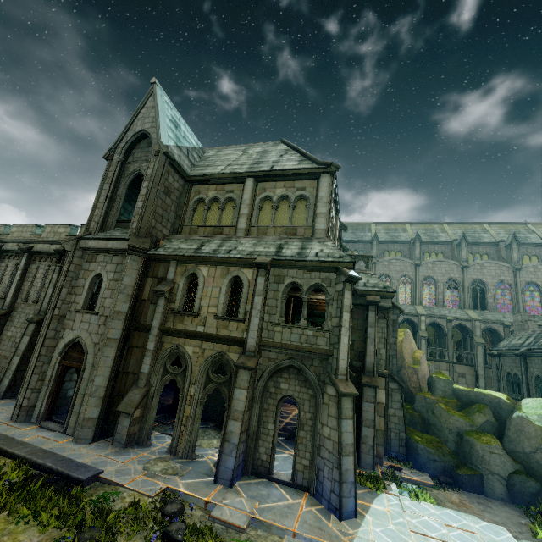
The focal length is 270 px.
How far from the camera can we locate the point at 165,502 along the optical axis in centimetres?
809

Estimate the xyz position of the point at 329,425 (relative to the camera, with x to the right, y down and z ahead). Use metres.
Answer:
(2.04, 5.42, 9.51)

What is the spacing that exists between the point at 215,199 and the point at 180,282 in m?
5.67

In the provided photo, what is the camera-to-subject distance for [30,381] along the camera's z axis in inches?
492

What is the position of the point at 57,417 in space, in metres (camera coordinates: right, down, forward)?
(-10.09, 6.93, 12.79)

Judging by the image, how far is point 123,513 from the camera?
7.30 m

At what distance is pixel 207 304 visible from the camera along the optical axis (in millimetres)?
12539

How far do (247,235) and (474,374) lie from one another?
34.1 metres

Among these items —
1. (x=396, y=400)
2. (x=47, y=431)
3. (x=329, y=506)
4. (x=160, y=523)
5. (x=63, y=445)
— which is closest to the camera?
(x=160, y=523)

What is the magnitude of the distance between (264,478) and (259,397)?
275 centimetres

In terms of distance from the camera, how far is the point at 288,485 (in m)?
9.77

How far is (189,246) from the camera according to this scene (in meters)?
14.3

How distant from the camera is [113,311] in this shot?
1238 centimetres

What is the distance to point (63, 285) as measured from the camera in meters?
13.7

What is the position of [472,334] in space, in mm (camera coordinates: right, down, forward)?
(24979, 7941, 33656)

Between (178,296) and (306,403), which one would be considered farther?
(178,296)

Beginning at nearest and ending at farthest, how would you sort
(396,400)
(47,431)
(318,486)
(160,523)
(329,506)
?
1. (160,523)
2. (329,506)
3. (318,486)
4. (47,431)
5. (396,400)

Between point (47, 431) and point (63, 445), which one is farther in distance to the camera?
point (47, 431)

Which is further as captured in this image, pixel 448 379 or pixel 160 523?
pixel 448 379

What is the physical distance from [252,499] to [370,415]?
696 cm

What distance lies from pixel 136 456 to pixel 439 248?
47259mm

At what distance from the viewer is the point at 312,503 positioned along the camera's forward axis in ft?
29.3

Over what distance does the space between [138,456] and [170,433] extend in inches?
102
